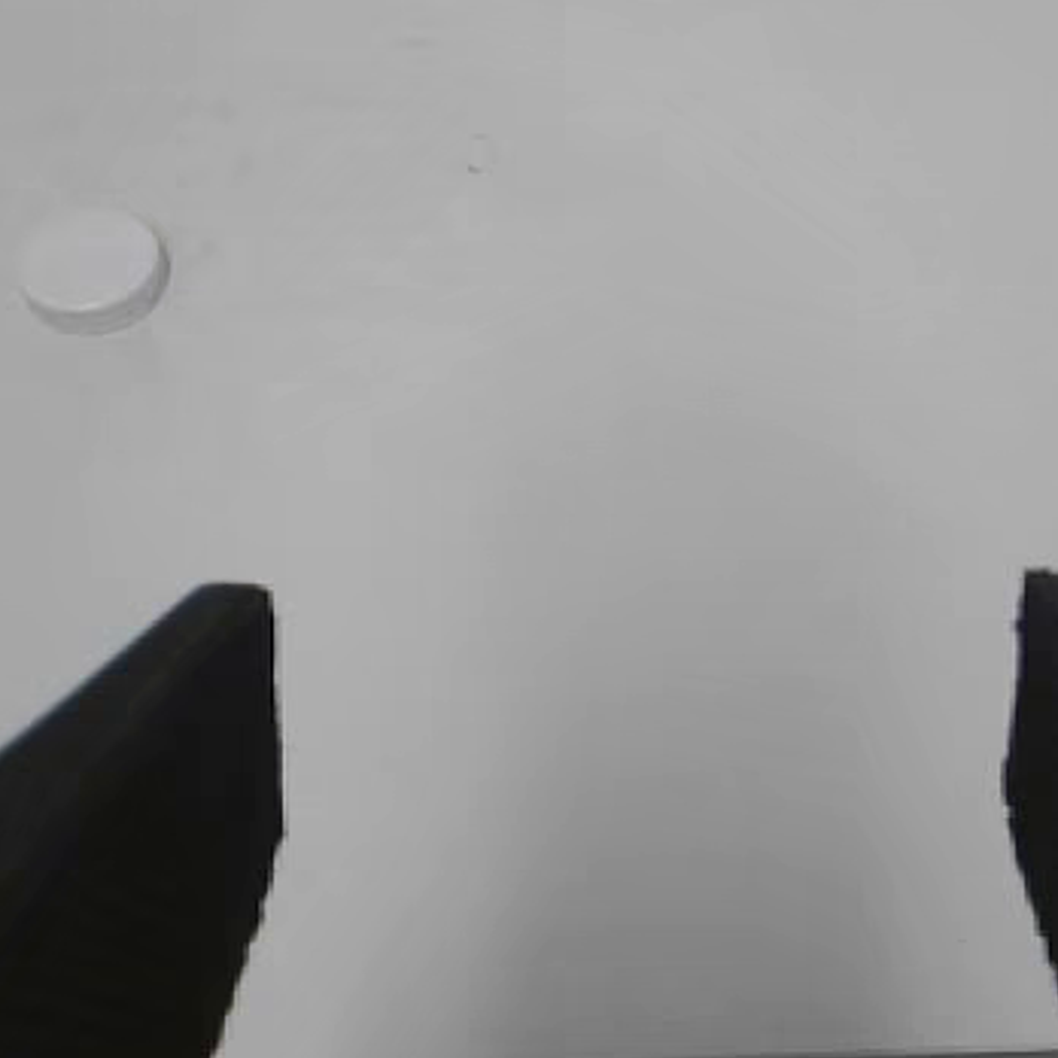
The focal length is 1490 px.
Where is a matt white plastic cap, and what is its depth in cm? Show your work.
Location: (92, 262)
Opposite edges: (22, 270), (168, 270)
Size in pixels = 168 − 22 = 146 px
Actual size ≈ 4.0 cm
Depth = focal length × actual size / size in pixels = 1490 × 4.0 / 146 = 40.8 cm
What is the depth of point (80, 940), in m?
0.083
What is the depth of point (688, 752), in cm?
36.7
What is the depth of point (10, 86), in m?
0.483
